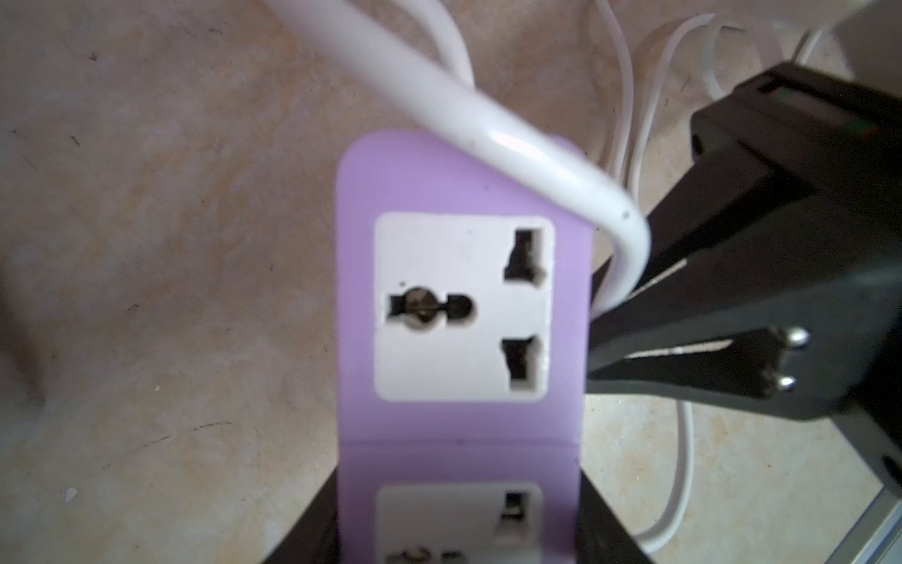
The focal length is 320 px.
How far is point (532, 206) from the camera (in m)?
0.059
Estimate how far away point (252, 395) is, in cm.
19.2
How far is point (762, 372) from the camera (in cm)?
9.7
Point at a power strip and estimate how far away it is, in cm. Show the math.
Position in the image: (465, 269)
Edge pixels: (338, 347), (586, 347)
Apparent span = 586 - 338 = 248 px
Physical span: about 4.8 cm
Distance = focal length * physical span / apparent span = 320 * 4.8 / 248 = 6.2 cm
